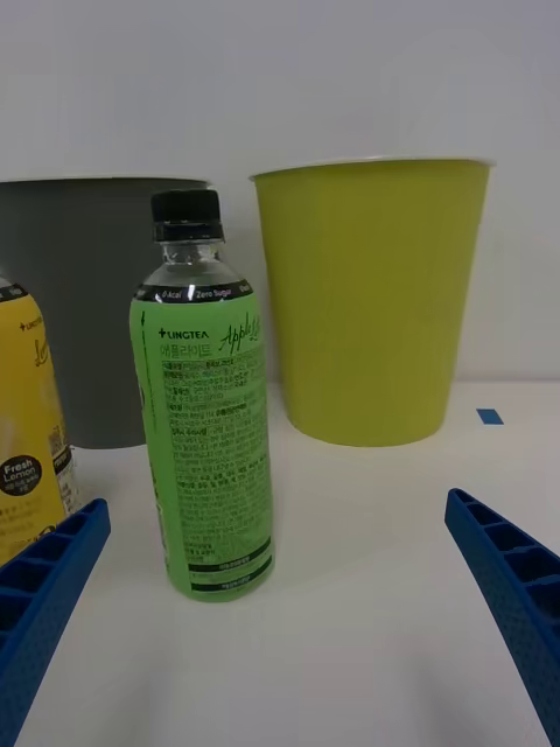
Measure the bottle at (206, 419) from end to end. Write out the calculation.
Physical span ≈ 20.3 cm
Endpoints: (178, 190), (229, 599)
Span in pixels = √((229 - 178)² + (599 - 190)²) = 412 px
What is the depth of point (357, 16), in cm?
42.3
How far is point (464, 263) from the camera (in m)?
0.363
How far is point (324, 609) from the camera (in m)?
0.237
